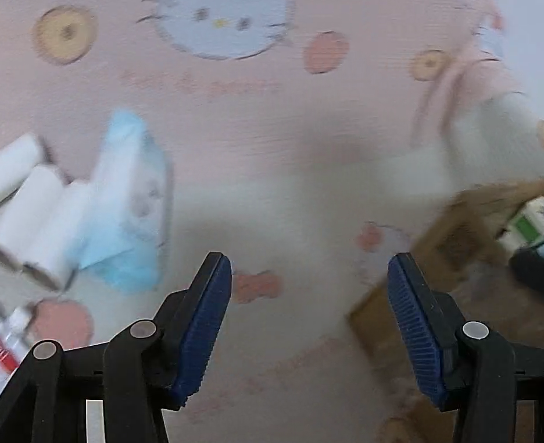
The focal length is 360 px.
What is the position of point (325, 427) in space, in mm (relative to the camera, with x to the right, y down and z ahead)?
(41, 185, 278)

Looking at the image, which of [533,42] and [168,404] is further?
[533,42]

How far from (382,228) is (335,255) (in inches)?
4.12

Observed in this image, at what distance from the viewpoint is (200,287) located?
0.10 meters

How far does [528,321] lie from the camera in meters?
0.19

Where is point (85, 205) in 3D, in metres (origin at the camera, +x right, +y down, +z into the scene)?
(-0.173, -0.009, 0.299)

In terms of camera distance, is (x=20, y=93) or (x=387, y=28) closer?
(x=20, y=93)

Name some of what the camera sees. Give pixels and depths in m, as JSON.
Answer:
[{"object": "light-blue tissue pack", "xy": [125, 212], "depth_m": 0.288}, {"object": "box", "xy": [444, 241], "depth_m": 0.245}, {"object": "pink Hello Kitty cloth", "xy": [218, 14], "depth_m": 0.369}]

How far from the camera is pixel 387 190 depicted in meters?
0.55

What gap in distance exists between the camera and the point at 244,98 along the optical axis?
0.45m

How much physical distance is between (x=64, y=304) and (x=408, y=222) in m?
0.46

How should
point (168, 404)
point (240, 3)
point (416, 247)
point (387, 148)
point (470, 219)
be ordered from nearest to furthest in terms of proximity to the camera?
point (168, 404) → point (470, 219) → point (416, 247) → point (240, 3) → point (387, 148)

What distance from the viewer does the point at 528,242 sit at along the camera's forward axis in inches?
13.55

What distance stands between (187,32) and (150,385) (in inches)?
15.47

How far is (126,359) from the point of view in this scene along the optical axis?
0.07 meters

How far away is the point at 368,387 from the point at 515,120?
43.9 cm

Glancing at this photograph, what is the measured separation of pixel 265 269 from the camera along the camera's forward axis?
37.5cm

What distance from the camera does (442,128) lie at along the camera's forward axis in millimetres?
561
